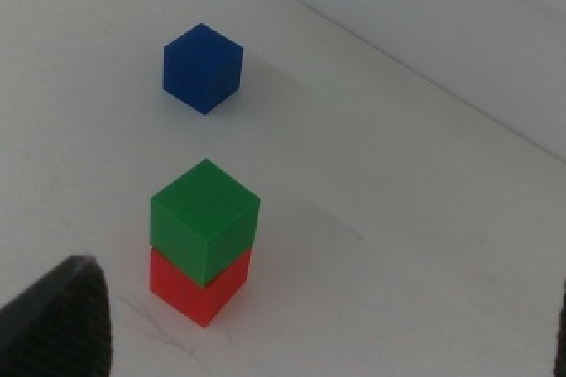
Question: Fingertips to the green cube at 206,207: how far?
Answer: 14.0 inches

